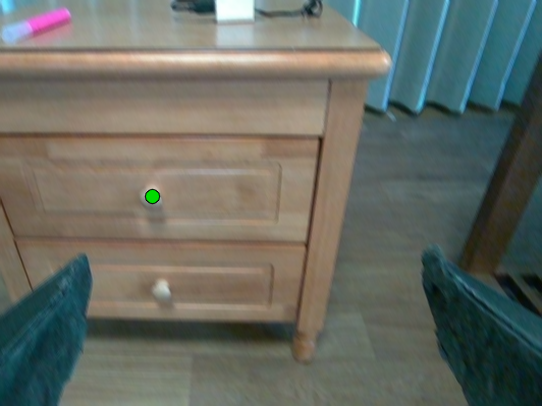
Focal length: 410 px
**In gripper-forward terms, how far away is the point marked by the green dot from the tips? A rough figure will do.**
The point marked by the green dot is 302 millimetres ahead.

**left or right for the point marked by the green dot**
Left, I think.

